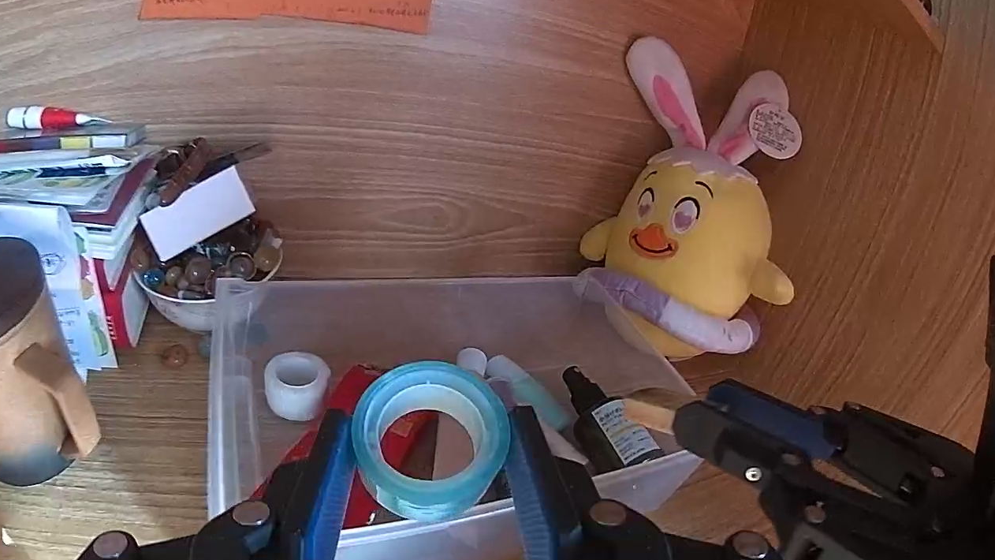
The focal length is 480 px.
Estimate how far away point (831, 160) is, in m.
0.292
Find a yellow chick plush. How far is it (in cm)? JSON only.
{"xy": [683, 250], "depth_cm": 33.5}
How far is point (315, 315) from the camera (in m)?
0.285
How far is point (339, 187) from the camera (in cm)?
37.2
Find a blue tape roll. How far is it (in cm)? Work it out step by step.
Pixel: (446, 389)
Opposite edges: (381, 503), (472, 374)
Size in the image = √((472 - 381)² + (503 - 374)²) = 158 px
Actual size ≈ 4.1 cm
Distance from the camera = focal length · actual size / size in the image = 480 · 4.1 / 158 = 12.5 cm
